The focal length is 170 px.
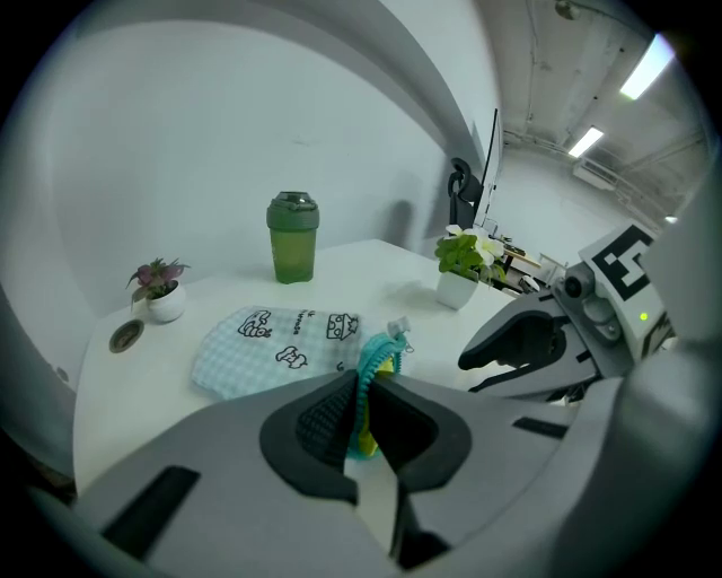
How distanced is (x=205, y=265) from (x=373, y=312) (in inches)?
15.93

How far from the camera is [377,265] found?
0.428 m

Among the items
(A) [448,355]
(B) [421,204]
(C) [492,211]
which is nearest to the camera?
(A) [448,355]

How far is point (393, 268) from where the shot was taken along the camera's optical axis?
43.1cm

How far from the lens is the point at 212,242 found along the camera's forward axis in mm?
318

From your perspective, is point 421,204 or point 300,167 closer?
point 300,167

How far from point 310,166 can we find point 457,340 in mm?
540

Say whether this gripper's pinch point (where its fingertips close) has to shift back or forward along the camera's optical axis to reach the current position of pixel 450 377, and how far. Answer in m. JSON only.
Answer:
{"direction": "forward", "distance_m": 0.064}

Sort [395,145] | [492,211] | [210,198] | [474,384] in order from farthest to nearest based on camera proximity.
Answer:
[492,211], [395,145], [210,198], [474,384]

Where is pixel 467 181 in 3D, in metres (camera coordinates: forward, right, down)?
(0.539, 0.427, -0.415)

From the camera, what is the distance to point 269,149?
31.4 cm

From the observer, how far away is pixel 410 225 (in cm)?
99.4

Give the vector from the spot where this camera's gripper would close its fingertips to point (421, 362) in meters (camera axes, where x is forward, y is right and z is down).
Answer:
(0.081, 0.068, 0.040)

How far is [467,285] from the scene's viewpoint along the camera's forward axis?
26.1 cm

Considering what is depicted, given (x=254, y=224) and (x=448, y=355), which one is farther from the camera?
(x=254, y=224)

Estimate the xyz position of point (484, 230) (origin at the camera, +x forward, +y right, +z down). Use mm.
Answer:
(233, 204, -91)

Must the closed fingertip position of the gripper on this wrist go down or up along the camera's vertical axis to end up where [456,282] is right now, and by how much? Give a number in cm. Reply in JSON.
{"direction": "up", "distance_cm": 6.0}

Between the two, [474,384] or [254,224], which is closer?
[474,384]

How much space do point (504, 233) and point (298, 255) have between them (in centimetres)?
462.1

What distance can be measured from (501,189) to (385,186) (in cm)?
432.2

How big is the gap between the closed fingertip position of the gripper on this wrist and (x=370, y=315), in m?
0.147

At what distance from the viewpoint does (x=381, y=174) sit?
62.7 centimetres

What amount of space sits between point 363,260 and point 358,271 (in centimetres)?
7.1

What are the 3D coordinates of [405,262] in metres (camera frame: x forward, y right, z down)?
(0.481, 0.135, -0.070)

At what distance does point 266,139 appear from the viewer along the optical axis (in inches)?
11.69

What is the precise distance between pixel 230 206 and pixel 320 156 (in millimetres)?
286

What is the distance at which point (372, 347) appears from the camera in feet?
0.376
